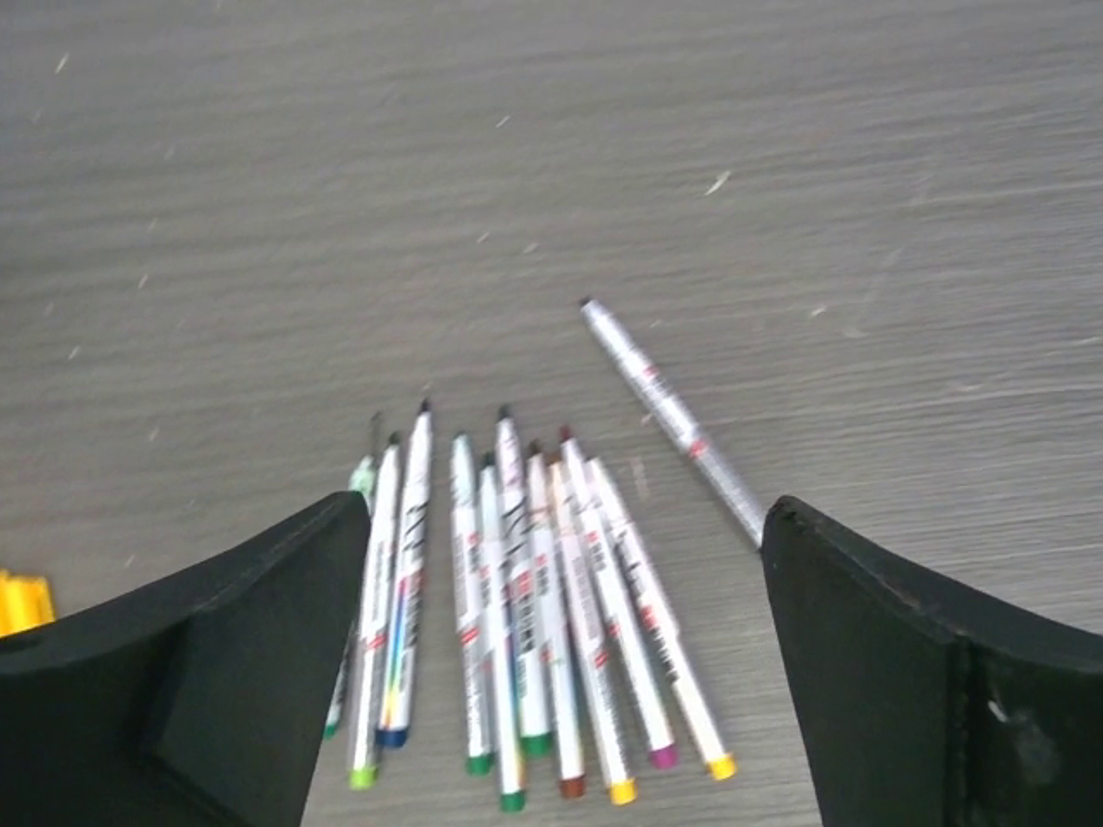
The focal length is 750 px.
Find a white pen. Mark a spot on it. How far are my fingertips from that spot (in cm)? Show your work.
Where the fingertips would meet: at (558, 513), depth: about 14.9 cm
White pen: at (660, 624), depth: about 28.3 cm
Ahead = object depth - fingertip depth = 28.3 - 14.9 = 13.4 cm
Right of the fingertips: about 3.6 cm
Down from the fingertips: about 5.8 cm
Total distance = sqrt(ahead^2 + right^2 + down^2) = sqrt(13.4^2 + 3.6^2 + 5.8^2) = 15.0 cm
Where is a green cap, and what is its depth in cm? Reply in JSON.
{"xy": [538, 741], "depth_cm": 27.6}
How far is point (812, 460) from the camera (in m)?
0.303
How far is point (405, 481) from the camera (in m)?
0.301
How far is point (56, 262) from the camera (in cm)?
33.1
